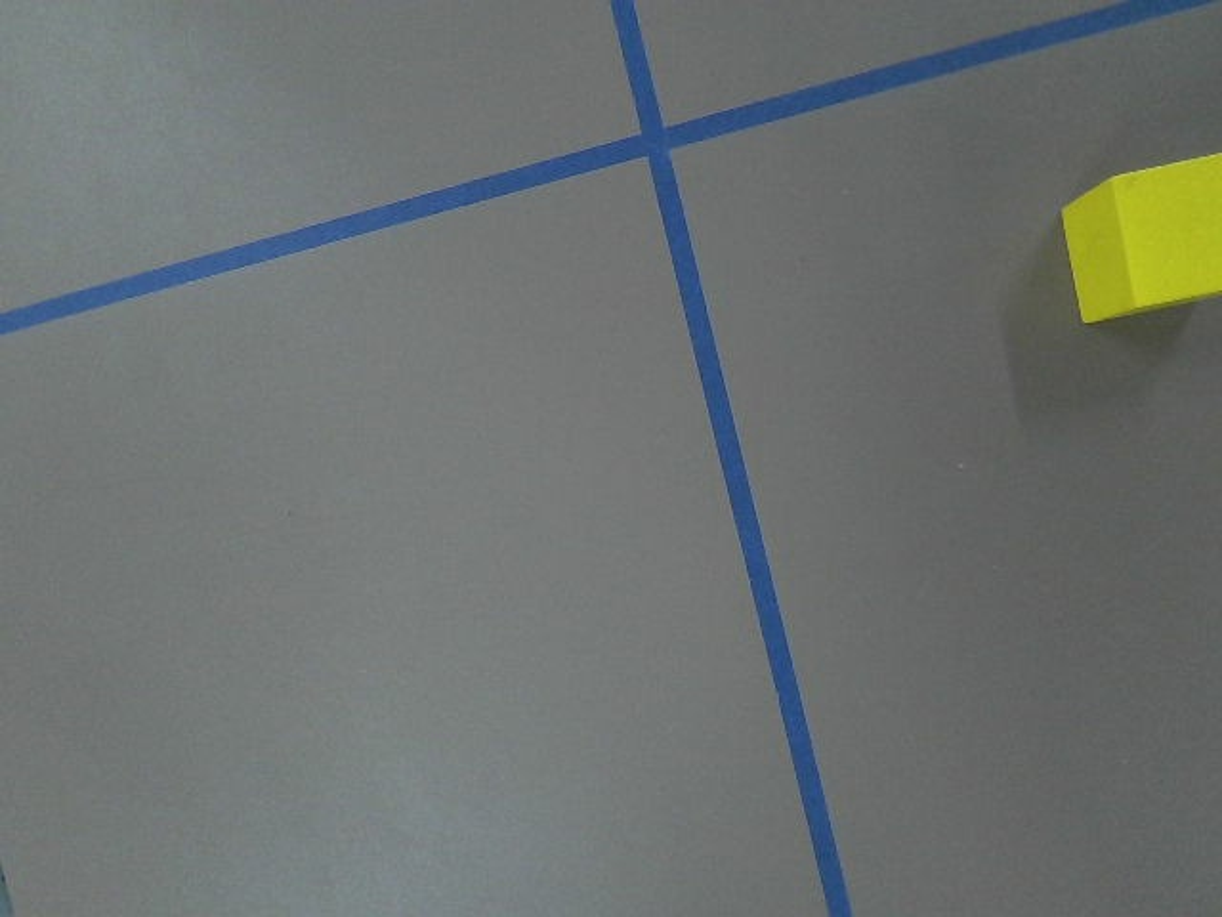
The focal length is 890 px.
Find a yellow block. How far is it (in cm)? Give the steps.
Pixel: (1142, 234)
Edge pixels: (1137, 173), (1165, 303)
Size in the image = sqrt((1165 - 1137)^2 + (303 - 173)^2) = 133 px
Real size ≈ 5.0 cm
Depth = focal length * real size / size in the image = 890 * 5.0 / 133 = 33.5 cm
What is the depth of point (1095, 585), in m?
0.39
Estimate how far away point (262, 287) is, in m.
0.42
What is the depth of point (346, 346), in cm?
41.8
